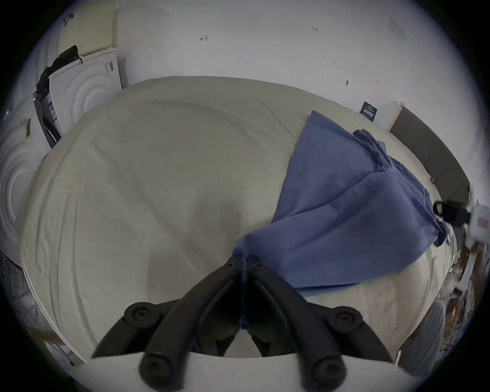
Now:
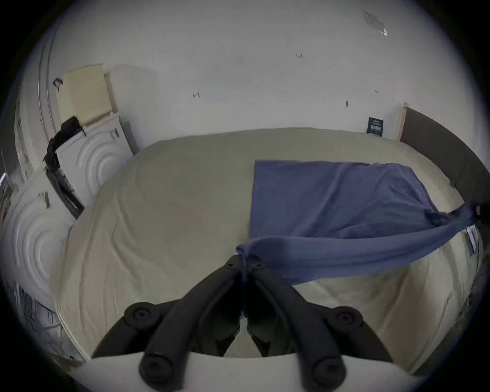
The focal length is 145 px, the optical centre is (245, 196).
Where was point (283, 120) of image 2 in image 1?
[283, 78]
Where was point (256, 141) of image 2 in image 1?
[256, 85]
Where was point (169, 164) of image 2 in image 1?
[165, 88]
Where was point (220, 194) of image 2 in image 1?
[223, 103]
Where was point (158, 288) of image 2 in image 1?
[141, 165]
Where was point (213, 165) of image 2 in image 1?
[214, 89]
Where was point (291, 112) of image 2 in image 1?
[292, 74]
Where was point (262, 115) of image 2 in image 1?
[264, 69]
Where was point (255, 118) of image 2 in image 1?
[256, 71]
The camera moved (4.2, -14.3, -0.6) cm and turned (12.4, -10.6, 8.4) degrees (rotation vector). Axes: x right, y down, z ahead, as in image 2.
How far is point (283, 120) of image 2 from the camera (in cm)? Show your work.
Same point in image 1: (283, 78)
Lens distortion: too large to triangulate
Depth: about 80.0 cm
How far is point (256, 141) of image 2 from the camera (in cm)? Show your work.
Same point in image 1: (256, 85)
Lens distortion: too large to triangulate
Depth: about 62.5 cm
